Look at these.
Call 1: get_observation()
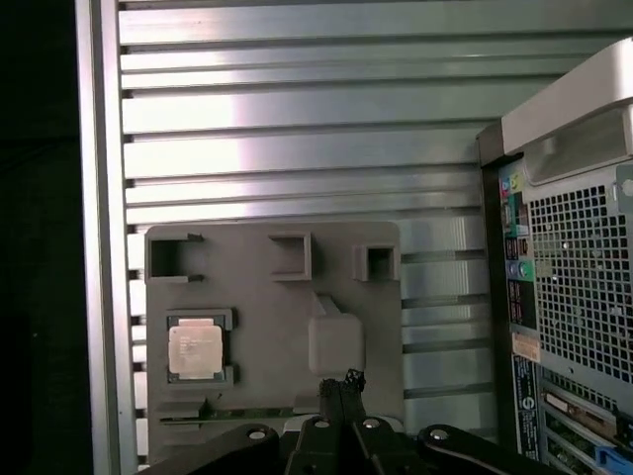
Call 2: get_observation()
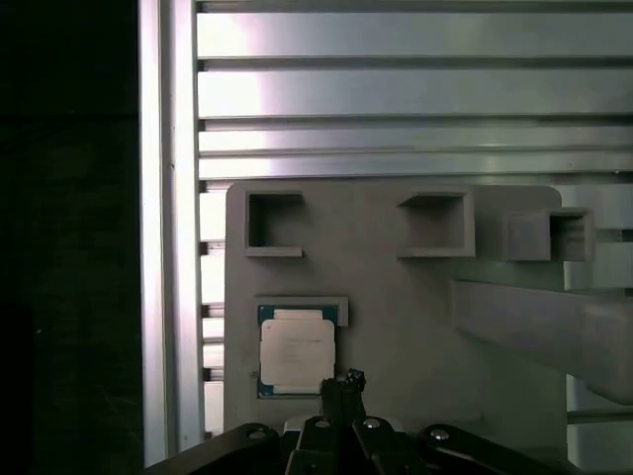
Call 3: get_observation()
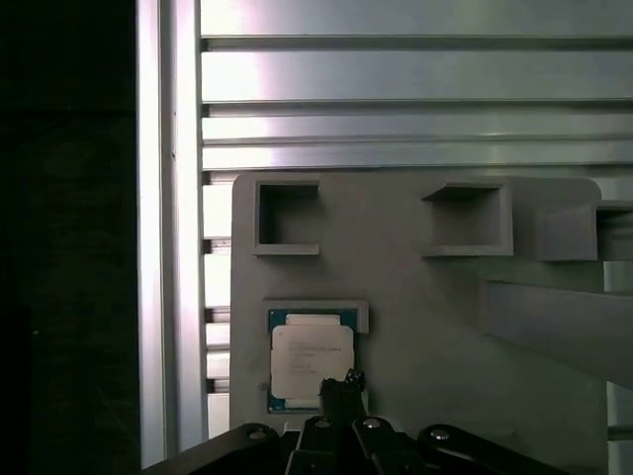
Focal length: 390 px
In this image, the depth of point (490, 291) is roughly 8.5 in.
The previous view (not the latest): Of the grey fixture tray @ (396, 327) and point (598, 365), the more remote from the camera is the grey fixture tray @ (396, 327).
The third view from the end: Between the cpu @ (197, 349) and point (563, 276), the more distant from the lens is the cpu @ (197, 349).
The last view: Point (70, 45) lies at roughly 41.5 in from the camera.
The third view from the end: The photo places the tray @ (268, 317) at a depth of 13.2 in.
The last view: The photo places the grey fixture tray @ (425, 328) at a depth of 8.8 in.
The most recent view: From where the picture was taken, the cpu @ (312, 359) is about 8.0 in away.
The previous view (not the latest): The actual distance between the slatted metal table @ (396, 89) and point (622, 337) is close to 7.8 in.
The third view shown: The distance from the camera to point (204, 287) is 8.9 in.
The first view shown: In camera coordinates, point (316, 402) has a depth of 12.7 in.
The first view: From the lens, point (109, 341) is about 13.3 in away.
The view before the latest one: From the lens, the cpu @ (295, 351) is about 9.0 in away.
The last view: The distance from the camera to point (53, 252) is 41.2 in.
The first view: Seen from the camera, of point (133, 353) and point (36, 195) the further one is point (36, 195).
